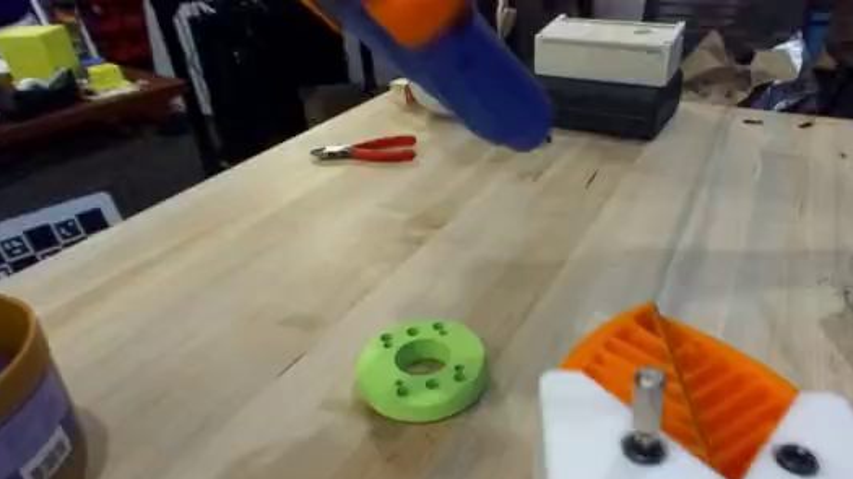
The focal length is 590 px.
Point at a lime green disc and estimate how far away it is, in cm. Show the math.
Location: (421, 367)
Endpoints: (356, 371), (486, 371)
Size in pixels = 486 - 356 = 130 px
True size ~ 8.8 cm
Depth = focal length * true size / size in pixels = 590 * 8.8 / 130 = 39.9 cm
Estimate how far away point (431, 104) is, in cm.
85.8
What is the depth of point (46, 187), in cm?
275.8
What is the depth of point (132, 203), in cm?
275.2
